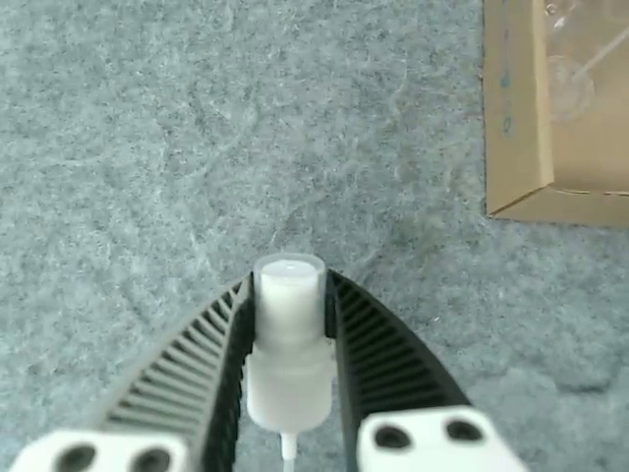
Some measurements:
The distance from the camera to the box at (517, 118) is 18.9 cm.
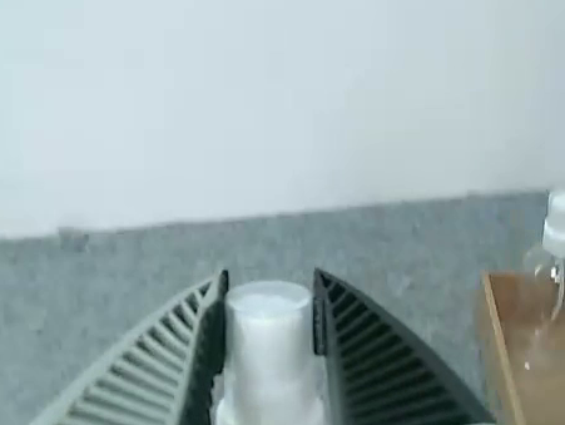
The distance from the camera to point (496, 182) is 59.6 cm.
